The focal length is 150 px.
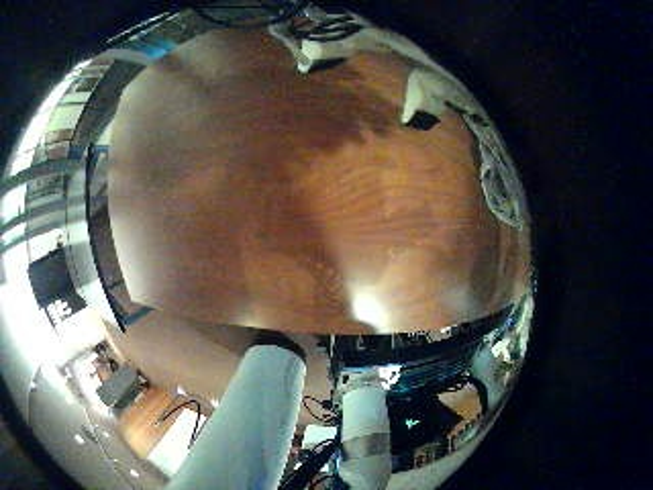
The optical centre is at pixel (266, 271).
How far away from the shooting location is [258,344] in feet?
3.709

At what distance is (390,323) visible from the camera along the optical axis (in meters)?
0.143

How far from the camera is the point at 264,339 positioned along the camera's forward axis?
1.152m

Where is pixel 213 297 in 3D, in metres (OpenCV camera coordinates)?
(-0.072, 0.035, 0.200)

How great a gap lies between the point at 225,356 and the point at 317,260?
5.711 feet

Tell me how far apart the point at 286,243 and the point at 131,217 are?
0.268m

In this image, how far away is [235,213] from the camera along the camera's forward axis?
0.499 feet

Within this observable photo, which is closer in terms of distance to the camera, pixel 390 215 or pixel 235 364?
pixel 390 215

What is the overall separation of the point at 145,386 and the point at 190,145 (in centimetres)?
644.9

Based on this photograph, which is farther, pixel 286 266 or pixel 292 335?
pixel 292 335

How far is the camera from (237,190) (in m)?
0.143

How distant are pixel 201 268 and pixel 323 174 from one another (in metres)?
0.174

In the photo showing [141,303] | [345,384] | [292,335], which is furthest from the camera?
[292,335]

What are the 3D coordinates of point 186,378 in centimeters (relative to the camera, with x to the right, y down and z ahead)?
(-141.1, 191.5, 217.7)

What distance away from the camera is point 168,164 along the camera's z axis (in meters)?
0.152

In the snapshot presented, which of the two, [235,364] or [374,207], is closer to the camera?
[374,207]

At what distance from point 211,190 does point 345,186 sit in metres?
0.136

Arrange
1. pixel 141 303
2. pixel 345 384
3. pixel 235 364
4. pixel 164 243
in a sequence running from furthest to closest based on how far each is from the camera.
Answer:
1. pixel 235 364
2. pixel 141 303
3. pixel 345 384
4. pixel 164 243

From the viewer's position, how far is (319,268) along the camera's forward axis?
14.8 cm

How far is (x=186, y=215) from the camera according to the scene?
169 millimetres

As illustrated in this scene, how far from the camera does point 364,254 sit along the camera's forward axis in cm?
13.0

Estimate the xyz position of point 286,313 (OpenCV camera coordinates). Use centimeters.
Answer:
(2.5, 5.0, 17.6)

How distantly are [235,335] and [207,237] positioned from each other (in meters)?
1.352
